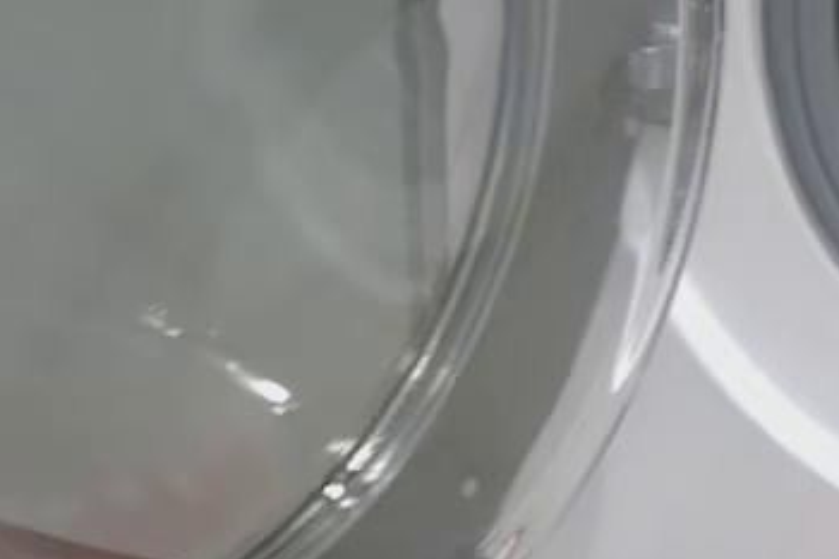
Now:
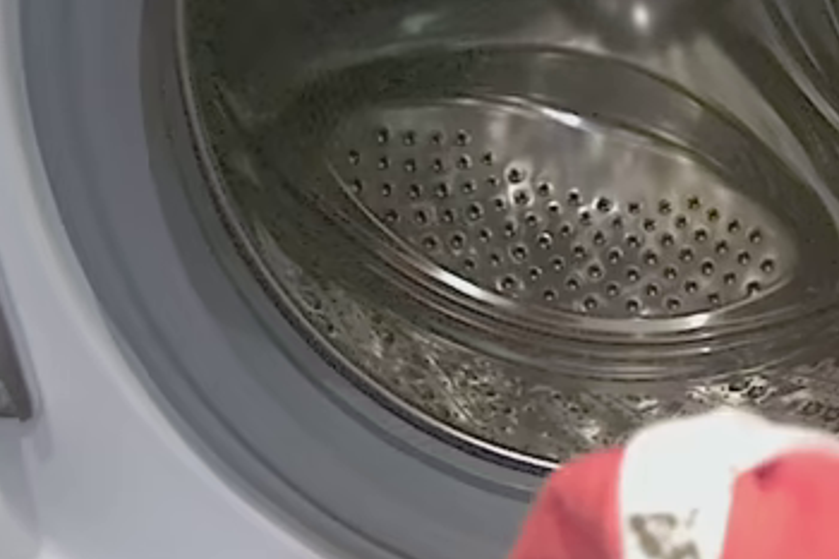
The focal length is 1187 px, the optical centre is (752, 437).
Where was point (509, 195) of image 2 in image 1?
out of view
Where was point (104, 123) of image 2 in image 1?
out of view
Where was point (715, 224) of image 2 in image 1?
out of view
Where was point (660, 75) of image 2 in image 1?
out of view
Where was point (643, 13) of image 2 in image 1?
out of view
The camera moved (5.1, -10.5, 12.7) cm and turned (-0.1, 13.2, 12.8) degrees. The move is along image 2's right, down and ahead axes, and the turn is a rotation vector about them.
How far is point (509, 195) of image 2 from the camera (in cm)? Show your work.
Match in image 1: out of view, so can't triangulate
Depth: about 71.1 cm
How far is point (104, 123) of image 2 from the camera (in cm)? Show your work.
Match in image 1: out of view, so can't triangulate
Depth: about 30.9 cm
